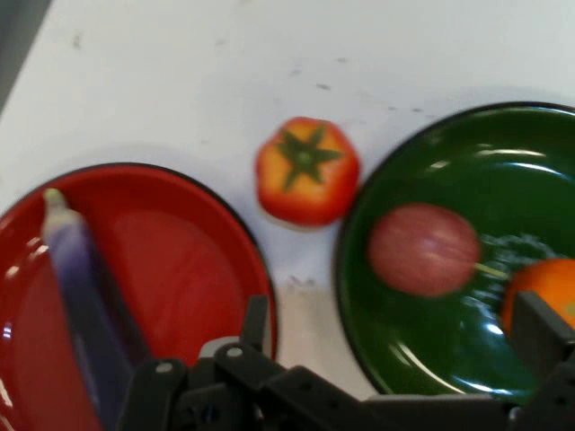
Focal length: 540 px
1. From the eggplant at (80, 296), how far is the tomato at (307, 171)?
As the crow flies, the eggplant at (80, 296) to the tomato at (307, 171) is 180 millimeters.
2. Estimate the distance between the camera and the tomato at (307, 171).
In camera coordinates, the tomato at (307, 171) has a depth of 345 millimeters.
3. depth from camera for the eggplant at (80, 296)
The eggplant at (80, 296) lies at roughly 377 millimeters from the camera.
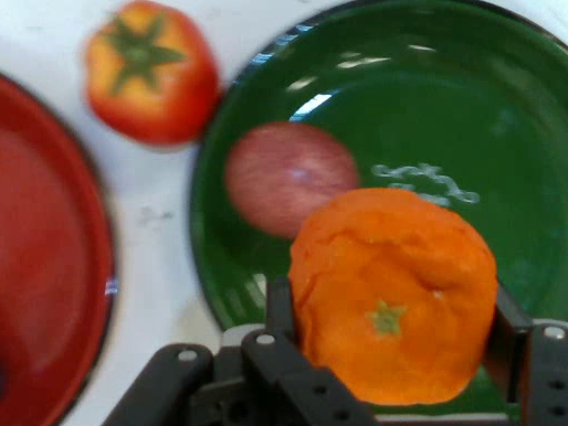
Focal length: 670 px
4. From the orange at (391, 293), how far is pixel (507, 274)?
As the crow flies, the orange at (391, 293) to pixel (507, 274) is 220 millimeters.
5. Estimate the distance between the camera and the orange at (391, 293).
In camera coordinates, the orange at (391, 293) has a depth of 155 millimeters.
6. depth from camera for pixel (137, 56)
Pixel (137, 56) lies at roughly 325 millimeters from the camera.
